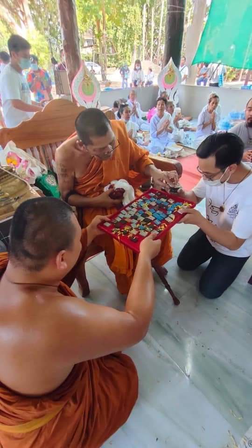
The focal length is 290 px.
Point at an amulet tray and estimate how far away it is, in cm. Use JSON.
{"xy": [145, 218], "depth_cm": 149.4}
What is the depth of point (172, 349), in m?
1.51
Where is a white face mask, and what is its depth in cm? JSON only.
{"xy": [217, 180], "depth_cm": 144.5}
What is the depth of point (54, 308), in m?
0.83
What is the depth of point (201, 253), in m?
1.89
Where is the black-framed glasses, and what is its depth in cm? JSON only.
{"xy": [211, 176], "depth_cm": 143.6}
